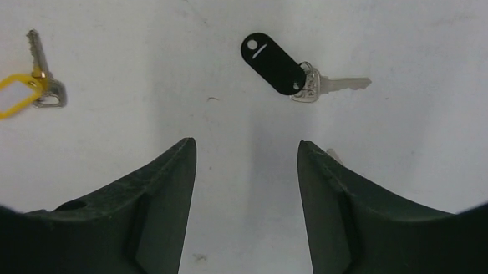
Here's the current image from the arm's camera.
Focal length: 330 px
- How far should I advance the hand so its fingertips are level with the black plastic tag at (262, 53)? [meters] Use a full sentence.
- In the gripper's forward direction, the gap from the tips to the black plastic tag at (262, 53) measures 0.079 m.
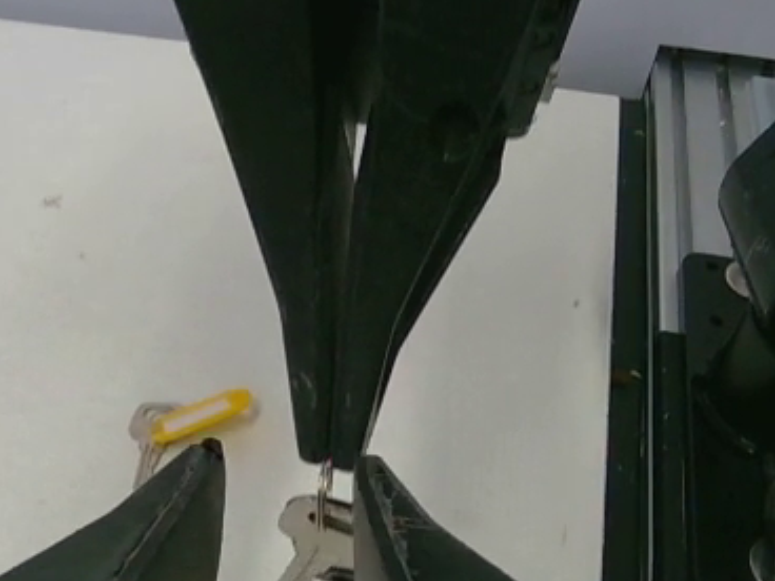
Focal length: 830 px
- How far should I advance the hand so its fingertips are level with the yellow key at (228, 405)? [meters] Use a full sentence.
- In the gripper's forward direction, the gap from the tips to the yellow key at (228, 405) measures 0.141 m.
